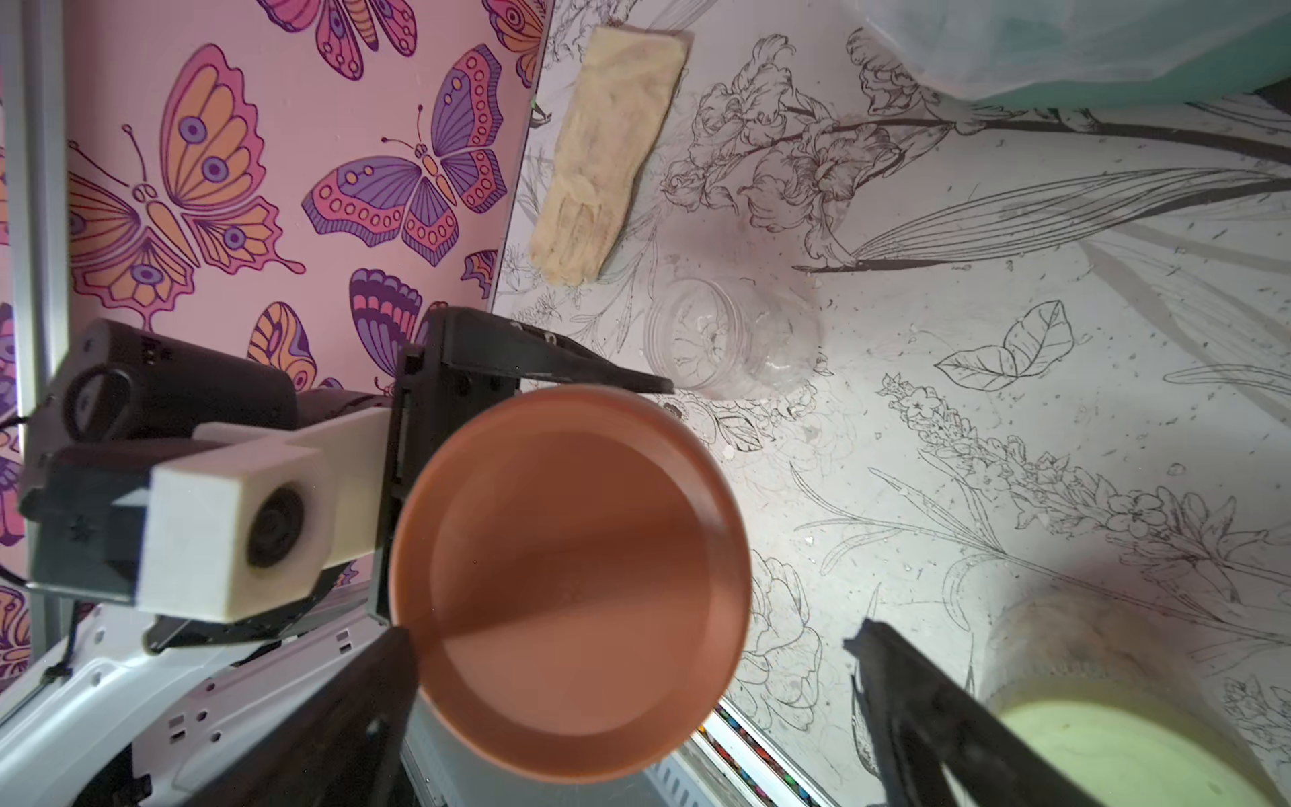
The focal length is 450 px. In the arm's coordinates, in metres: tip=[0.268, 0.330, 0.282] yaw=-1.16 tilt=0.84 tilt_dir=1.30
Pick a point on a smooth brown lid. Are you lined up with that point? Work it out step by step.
Smooth brown lid: pixel (571, 586)
Where the gripper would land if lowered straight down: (643, 650)
Error right in the image ≈ -0.012 m
Error up in the image ≈ 0.012 m
Image right, in the arm's axes = (cos(yaw), sin(yaw)) = (cos(-1.16), sin(-1.16)) = (0.399, -0.917)
Image up, in the arm's axes = (-sin(yaw), cos(yaw)) = (0.917, 0.399)
Move = error right × image right + error up × image up = -0.012 × (0.399, -0.917) + 0.012 × (0.917, 0.399) = (0.006, 0.016) m
Goal = tip + move = (0.268, 0.330) + (0.006, 0.016) = (0.274, 0.346) m
Distance to move = √(0.006² + 0.016²) = 0.017 m
Lined up (within 0.02 m)? 0.017 < 0.02, so yes
